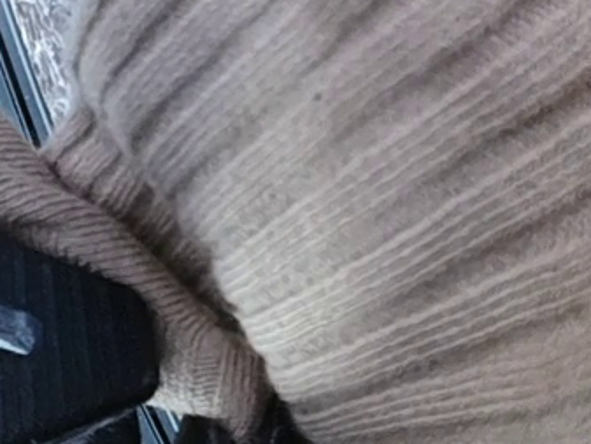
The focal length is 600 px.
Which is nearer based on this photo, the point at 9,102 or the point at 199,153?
the point at 199,153

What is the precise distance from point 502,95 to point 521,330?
0.073 ft

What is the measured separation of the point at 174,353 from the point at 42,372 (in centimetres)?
1.9

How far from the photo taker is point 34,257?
7.1 cm

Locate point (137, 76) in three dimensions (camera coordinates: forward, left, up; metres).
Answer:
(0.075, 0.020, 0.019)

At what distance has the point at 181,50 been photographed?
70 millimetres

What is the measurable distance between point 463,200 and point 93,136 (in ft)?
0.175

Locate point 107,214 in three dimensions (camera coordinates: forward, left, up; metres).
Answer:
(0.081, 0.026, 0.001)

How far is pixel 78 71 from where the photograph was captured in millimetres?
84

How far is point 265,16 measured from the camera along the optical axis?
0.206ft

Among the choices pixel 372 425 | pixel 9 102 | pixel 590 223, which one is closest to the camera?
pixel 590 223

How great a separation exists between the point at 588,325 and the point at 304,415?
4.0 cm

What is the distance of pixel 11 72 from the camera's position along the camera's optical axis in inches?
5.27

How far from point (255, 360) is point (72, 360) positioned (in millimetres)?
25

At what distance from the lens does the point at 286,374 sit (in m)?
0.076

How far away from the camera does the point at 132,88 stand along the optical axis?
0.249 feet

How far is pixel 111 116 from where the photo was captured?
0.262 feet

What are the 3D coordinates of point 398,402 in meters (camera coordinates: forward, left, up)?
(0.067, -0.012, -0.021)

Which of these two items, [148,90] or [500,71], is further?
[148,90]

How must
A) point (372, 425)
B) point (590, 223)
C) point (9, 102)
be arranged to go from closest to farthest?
point (590, 223) < point (372, 425) < point (9, 102)

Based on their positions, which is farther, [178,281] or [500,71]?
[178,281]

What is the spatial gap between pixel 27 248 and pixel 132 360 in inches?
0.78

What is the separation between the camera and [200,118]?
71 mm
